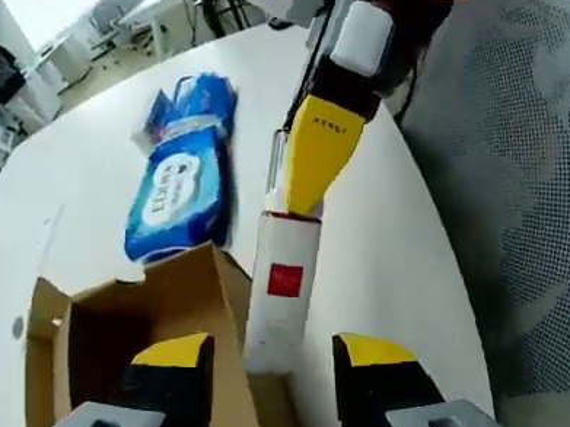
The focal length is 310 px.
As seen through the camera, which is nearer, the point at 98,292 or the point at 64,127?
the point at 98,292

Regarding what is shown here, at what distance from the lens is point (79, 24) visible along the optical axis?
328.5 cm

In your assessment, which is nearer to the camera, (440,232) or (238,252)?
(440,232)

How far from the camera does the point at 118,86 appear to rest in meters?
0.713

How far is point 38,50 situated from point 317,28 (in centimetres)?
596.3

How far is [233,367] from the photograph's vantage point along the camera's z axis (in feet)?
0.788

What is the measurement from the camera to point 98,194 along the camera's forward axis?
0.443m

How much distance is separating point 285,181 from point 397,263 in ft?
0.575

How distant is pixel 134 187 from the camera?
42.3 cm

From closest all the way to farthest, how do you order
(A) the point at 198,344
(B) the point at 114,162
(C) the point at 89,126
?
(A) the point at 198,344 → (B) the point at 114,162 → (C) the point at 89,126

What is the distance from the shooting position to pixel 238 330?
6.87 inches

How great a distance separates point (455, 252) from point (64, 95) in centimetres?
486.7

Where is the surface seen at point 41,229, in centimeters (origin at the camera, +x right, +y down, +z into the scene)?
(-45.6, 3.5, 44.6)

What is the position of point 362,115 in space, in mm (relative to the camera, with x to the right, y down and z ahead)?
(32, -40, 121)

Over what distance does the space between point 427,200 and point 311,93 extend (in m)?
0.216

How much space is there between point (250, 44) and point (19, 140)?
3436 millimetres

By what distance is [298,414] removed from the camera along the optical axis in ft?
0.684

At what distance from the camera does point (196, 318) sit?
273mm

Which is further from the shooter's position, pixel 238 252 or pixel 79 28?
pixel 79 28

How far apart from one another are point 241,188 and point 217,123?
0.358 feet

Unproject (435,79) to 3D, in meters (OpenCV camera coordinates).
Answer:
(0.162, -0.142, 0.280)

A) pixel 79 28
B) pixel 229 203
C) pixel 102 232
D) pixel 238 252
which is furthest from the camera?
pixel 79 28

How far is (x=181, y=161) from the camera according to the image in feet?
1.203
